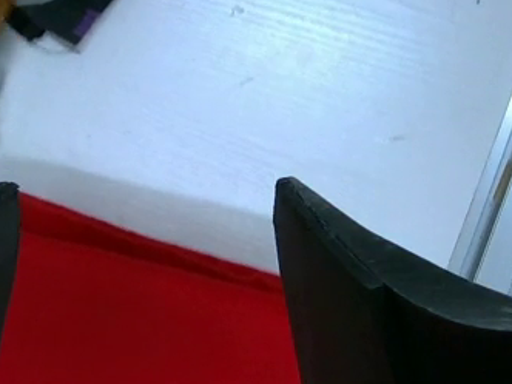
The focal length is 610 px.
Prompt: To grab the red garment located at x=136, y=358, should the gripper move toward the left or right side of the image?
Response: left

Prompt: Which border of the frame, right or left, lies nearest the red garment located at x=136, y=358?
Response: left

